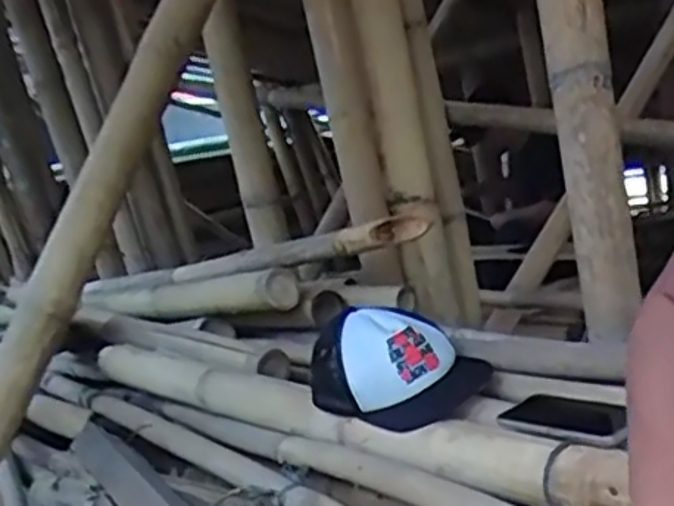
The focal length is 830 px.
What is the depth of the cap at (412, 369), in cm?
113.9
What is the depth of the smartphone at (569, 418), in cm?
93.3
